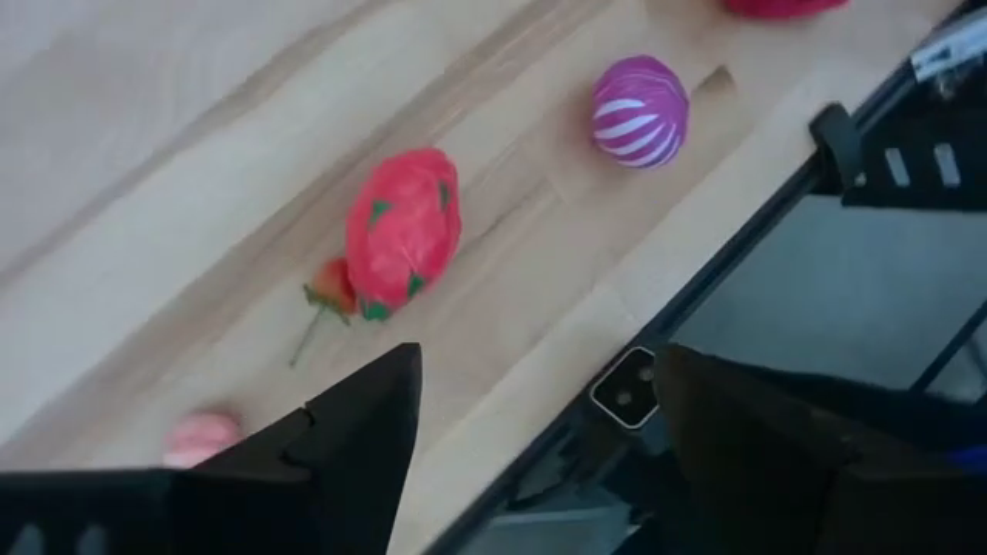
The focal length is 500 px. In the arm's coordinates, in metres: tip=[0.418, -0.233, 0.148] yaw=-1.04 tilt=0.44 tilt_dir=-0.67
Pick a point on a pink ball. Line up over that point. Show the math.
Pink ball: pixel (639, 93)
Going straight down, the gripper lands at: (420, 283)
Gap right in the picture ≈ 0.104 m
Gap up in the picture ≈ 0.080 m
Picture right, in the arm's axes = (cos(yaw), sin(yaw)) = (cos(-1.04), sin(-1.04)) = (0.506, -0.862)
Picture up, in the arm's axes = (-sin(yaw), cos(yaw)) = (0.862, 0.506)
Move = gap right × picture right + gap up × picture up = 0.104 × (0.506, -0.862) + 0.080 × (0.862, 0.506) = (0.122, -0.049) m
New position = tip + move = (0.418, -0.233) + (0.122, -0.049) = (0.540, -0.282) m
Length of the move = √(0.122² + (-0.049)²) = 0.131 m
Lined up before moving (within 0.02 m)? 0.131 ≥ 0.02, so no
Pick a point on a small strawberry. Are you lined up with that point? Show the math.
Small strawberry: pixel (330, 293)
Going straight down, the gripper lands at: (420, 283)
Gap right in the picture ≈ -0.032 m
Gap up in the picture ≈ -0.008 m
Picture right, in the arm's axes = (cos(yaw), sin(yaw)) = (cos(-1.04), sin(-1.04)) = (0.506, -0.862)
Picture up, in the arm's axes = (-sin(yaw), cos(yaw)) = (0.862, 0.506)
Move = gap right × picture right + gap up × picture up = -0.032 × (0.506, -0.862) + (-0.008) × (0.862, 0.506) = (-0.023, 0.024) m
New position = tip + move = (0.418, -0.233) + (-0.023, 0.024) = (0.395, -0.209) m
Length of the move = √((-0.023)² + 0.024²) = 0.033 m
Lined up (within 0.02 m)? 0.033 ≥ 0.02, so no
